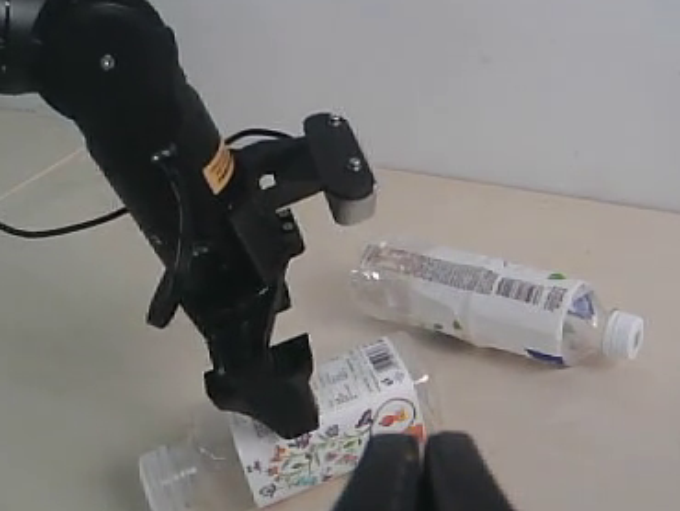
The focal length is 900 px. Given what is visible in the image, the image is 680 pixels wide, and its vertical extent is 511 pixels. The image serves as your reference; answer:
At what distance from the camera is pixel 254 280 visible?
453 mm

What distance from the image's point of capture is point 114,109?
0.403 m

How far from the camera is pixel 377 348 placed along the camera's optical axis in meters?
0.575

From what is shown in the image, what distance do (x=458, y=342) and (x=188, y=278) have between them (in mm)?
266

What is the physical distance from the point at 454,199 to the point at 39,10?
496mm

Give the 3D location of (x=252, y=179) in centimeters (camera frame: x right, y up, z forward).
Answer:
(-4.2, 3.7, 44.4)

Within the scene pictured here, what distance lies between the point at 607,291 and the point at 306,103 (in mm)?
387

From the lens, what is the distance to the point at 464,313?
617 mm

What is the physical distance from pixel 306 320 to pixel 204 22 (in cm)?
37.5

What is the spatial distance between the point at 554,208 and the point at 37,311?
456 mm

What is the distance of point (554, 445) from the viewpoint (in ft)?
1.818

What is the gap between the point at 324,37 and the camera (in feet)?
2.786

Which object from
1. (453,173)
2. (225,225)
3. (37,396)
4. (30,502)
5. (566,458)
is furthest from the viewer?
(453,173)

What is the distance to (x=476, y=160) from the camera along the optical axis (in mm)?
830

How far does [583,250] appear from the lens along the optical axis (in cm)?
71.5

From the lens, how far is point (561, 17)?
695 millimetres

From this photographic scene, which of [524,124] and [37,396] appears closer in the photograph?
[37,396]

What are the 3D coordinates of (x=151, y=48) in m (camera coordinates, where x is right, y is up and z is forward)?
(-0.080, 0.088, 0.396)

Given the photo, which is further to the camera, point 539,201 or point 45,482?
point 539,201

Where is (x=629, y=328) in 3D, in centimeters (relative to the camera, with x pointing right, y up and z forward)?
(18.7, -4.7, 57.3)

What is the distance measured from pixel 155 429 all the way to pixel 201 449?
0.100 meters

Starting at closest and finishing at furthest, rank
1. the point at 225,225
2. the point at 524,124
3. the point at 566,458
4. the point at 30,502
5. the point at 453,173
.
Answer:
the point at 225,225 < the point at 566,458 < the point at 30,502 < the point at 524,124 < the point at 453,173

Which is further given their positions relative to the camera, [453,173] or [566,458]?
[453,173]
